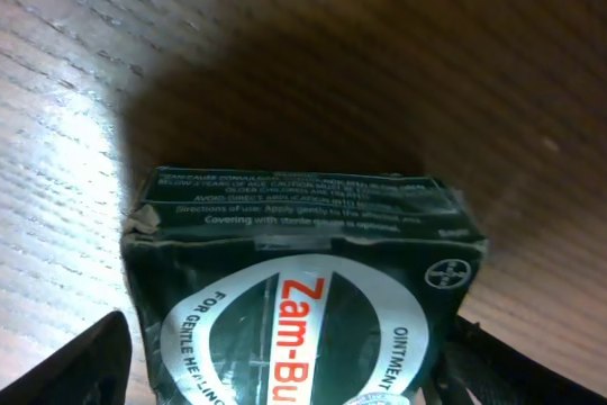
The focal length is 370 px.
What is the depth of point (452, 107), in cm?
7.5
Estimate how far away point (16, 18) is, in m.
0.07
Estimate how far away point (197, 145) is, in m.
0.08
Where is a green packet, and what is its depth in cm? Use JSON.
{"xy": [301, 270], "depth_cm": 6.3}
